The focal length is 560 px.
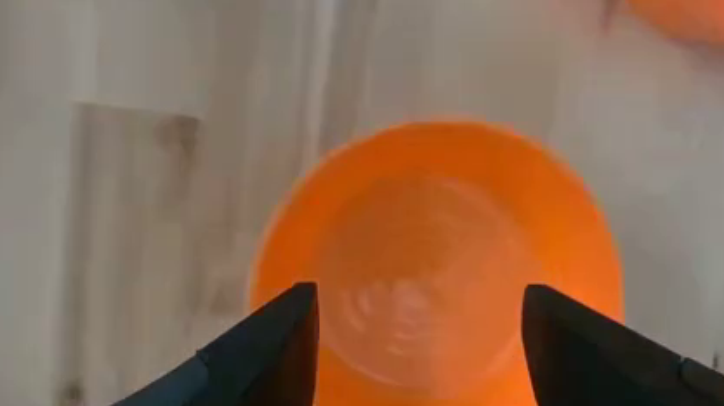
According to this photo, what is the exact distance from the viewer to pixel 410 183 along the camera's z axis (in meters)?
0.213

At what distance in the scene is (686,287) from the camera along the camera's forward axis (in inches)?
9.03

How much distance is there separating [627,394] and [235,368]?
0.163ft

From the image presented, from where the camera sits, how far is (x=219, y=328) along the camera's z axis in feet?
0.712

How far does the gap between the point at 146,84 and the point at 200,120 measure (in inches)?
0.91

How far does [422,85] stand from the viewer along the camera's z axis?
21.6 cm

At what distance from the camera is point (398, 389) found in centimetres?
21.1

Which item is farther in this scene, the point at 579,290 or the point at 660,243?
the point at 660,243

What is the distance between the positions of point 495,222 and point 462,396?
67 mm

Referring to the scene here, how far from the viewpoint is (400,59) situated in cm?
21.4

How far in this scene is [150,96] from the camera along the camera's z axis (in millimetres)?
209

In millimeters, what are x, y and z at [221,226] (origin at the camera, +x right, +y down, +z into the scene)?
(-53, 9, 214)

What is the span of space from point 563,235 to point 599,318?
11.0 centimetres

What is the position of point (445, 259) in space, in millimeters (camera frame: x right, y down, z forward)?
(33, 22, 217)

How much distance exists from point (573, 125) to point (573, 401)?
0.522 feet

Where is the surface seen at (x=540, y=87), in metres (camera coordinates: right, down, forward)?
(0.070, -0.045, 0.219)

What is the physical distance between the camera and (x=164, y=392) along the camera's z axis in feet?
0.207

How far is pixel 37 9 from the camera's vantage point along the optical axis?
0.204 meters

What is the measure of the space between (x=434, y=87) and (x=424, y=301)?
0.082 m
